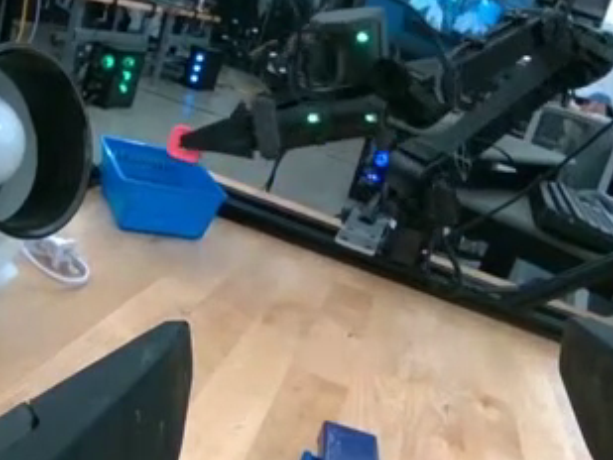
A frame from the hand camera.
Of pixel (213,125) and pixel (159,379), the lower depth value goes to pixel (159,379).
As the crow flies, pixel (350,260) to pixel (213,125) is 0.23 m.
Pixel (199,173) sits 0.74 m from the camera.
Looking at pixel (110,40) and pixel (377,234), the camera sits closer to pixel (377,234).
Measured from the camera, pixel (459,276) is 0.75 m away.
